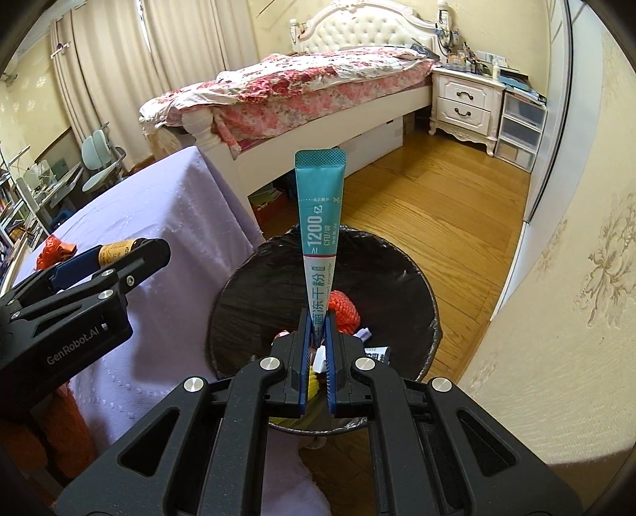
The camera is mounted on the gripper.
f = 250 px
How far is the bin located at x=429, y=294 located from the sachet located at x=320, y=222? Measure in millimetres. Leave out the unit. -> 200
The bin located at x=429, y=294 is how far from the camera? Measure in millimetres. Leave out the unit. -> 253
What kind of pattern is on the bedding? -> It has a floral pattern in pink, red and white.
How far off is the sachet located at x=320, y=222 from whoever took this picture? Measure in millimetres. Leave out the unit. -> 107
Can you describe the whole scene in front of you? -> I'm in a bedroom, with my gripper holding a slim teal and white packet over a round bin lined with a black bag that already has some rubbish in it. To the left is a surface draped in a lavender cloth, and behind it is a white bed with a tufted headboard and floral bedding. A white nightstand and a set of drawers stand beside the bed on a wooden floor.
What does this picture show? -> It shows my black gripper holding a narrow packet above a lined waste bin in a bedroom.
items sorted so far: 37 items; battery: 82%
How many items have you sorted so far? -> I've sorted 37 items so far.
